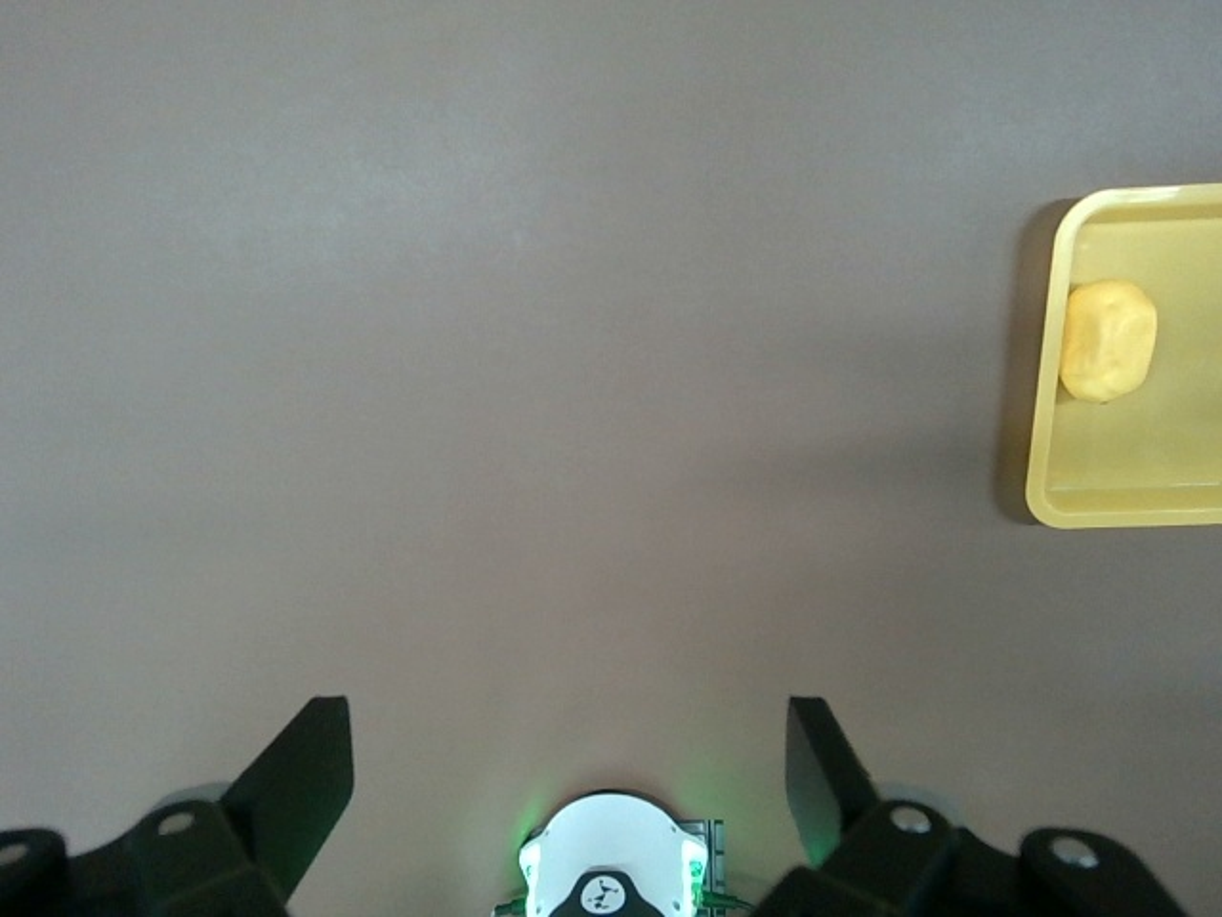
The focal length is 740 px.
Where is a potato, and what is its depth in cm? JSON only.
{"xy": [1108, 339], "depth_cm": 53.5}
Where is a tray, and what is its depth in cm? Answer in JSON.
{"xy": [1127, 507], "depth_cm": 59.8}
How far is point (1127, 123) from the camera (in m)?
0.535
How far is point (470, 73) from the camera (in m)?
0.540
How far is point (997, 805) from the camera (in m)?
0.692
